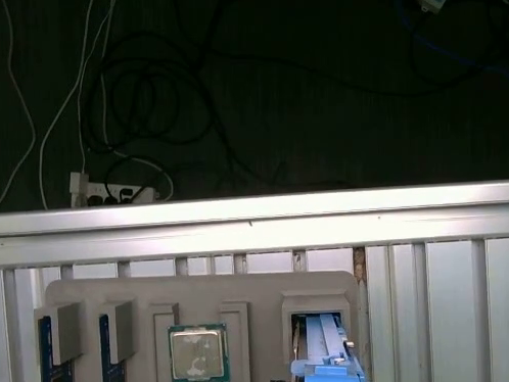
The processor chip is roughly 3.4 cm across.
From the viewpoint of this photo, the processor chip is 25.5 cm away.
